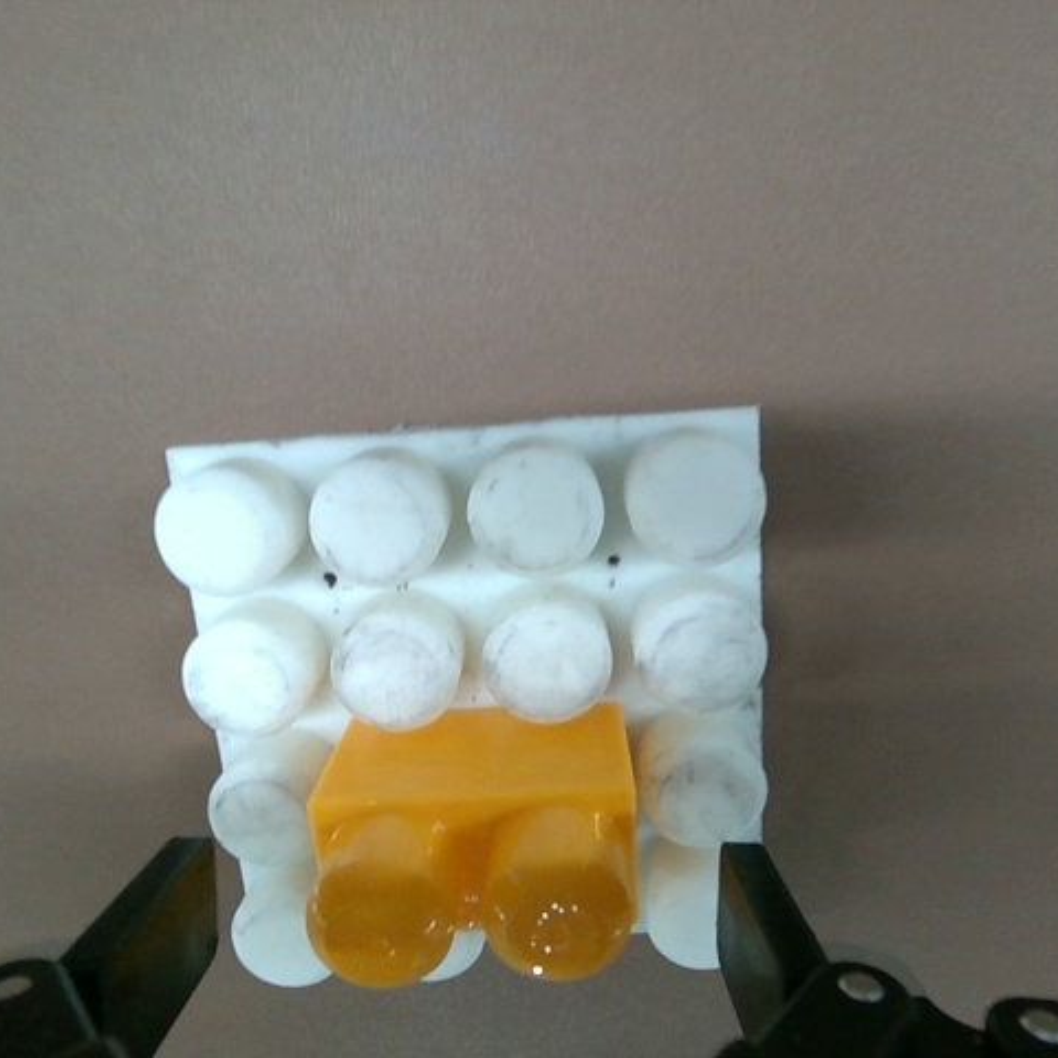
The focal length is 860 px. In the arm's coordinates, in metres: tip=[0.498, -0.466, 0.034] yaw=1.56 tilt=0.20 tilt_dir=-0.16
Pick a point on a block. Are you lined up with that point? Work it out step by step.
Block: pixel (474, 849)
Spot straight below the gripper: (471, 861)
Error right in the picture ≈ 0.001 m
Error up in the picture ≈ 0.003 m
Picture right, in the arm's axes = (cos(yaw), sin(yaw)) = (cos(1.56), sin(1.56)) = (0.011, 1.000)
Picture up, in the arm's axes = (-sin(yaw), cos(yaw)) = (-1.000, 0.011)
Move = error right × picture right + error up × picture up = 0.001 × (0.011, 1.000) + 0.003 × (-1.000, 0.011) = (-0.003, 0.001) m
New position = tip + move = (0.498, -0.466) + (-0.003, 0.001) = (0.495, -0.465) m
Length of the move = √((-0.003)² + 0.001²) = 0.003 m
Lined up (within 0.02 m)? 0.003 < 0.02, so yes
